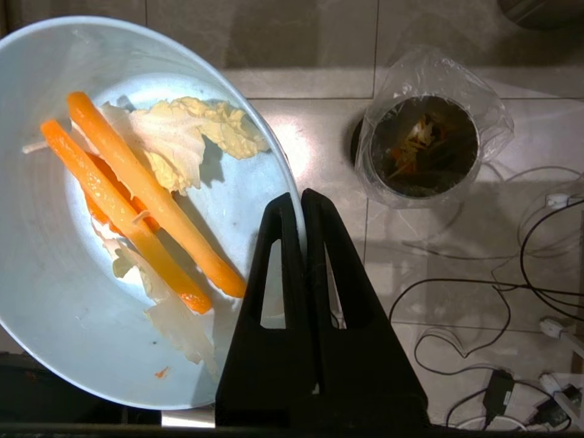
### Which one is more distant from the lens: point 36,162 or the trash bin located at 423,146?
The trash bin located at 423,146.

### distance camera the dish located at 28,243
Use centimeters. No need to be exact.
14 cm.

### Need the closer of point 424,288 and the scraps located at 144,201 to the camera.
The scraps located at 144,201.

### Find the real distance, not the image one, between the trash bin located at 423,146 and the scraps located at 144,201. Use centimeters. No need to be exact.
95 cm.

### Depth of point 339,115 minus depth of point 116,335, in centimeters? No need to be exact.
89 cm.

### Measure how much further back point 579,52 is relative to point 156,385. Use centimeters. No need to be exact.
83 cm.

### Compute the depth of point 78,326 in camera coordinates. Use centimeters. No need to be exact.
15 cm.

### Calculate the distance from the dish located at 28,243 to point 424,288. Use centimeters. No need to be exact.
108 cm.

